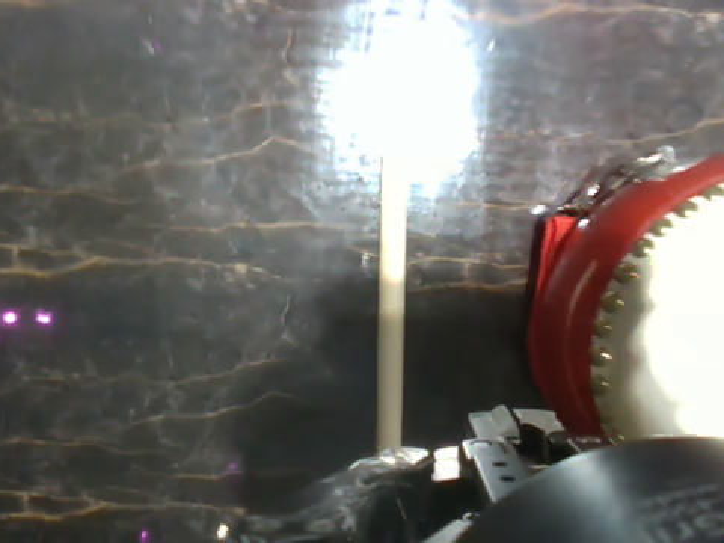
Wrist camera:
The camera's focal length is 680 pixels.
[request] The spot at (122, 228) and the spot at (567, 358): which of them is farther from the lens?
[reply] Farther: the spot at (122, 228)
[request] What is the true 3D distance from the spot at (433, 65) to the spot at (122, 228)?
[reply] Best guess: 19.7 cm.
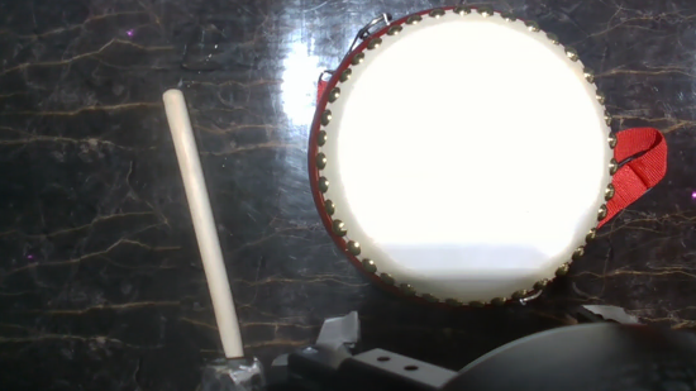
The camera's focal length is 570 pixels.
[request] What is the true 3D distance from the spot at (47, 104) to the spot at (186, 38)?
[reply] Best guess: 11.4 cm.
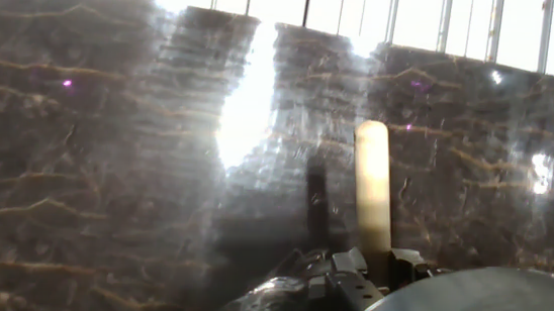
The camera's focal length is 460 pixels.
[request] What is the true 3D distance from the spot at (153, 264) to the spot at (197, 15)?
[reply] Best guess: 19.2 cm.
